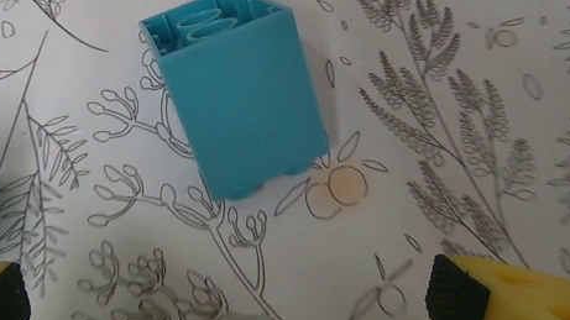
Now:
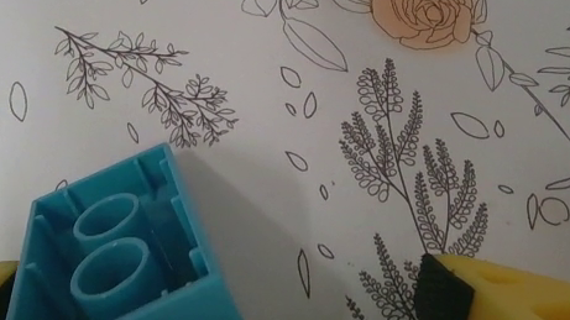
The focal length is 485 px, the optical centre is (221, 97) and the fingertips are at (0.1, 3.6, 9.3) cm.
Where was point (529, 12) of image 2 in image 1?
out of view
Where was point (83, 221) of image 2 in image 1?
[182, 23]
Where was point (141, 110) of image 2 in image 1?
out of view
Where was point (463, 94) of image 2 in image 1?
out of view
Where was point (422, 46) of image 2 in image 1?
out of view
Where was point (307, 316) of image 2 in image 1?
[332, 99]
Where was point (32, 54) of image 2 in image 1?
out of view
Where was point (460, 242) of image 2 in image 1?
[440, 56]
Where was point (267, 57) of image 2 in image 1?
out of view
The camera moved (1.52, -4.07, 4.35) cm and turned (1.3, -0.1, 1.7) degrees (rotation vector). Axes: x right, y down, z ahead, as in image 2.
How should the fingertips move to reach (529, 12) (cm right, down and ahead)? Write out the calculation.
In image 1: out of view, so can't triangulate
Depth by eye ~ 12.2 cm
Right of the camera ~ 7.9 cm
Down from the camera ~ -2.2 cm
Offset = (right, down, depth) - fingertips = (7.9, -2.2, 12.2) - (0.1, 3.6, 9.3) = (7.8, -5.8, 2.9) cm
Between the fingers? no
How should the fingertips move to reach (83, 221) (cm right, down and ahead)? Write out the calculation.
In image 1: (182, 23)
Lens distortion: small
With the camera's turn undone = (182, 23) rotated by (-1.3, 0.1, -1.7) degrees = (181, 35)
Shift in y = 35 - 221 = -186 px
Pixels from centre = 35 - 97 = -62 px
Depth = (focal length * move down - pixels from centre * move ahead) / shift = (485 * (-4.07) - (-62) * 4.35) / (-186) = (-1973.95 - (-269.7)) / (-186) = -1704.25 / (-186) = 9.2 cm
Right of the camera = (x - centre x) * depth / focal length = (83 - 221) * 9.2 / 485 = -2.6 cm
Down from the camera = (y - centre y) * depth / focal length = (221 - 97) * 9.2 / 485 = 2.4 cm
Offset = (right, down, depth) - fingertips = (-2.6, 2.4, 9.2) - (0.1, 3.6, 9.3) = (-2.7, -1.2, -0.1) cm
Between the fingers? maybe
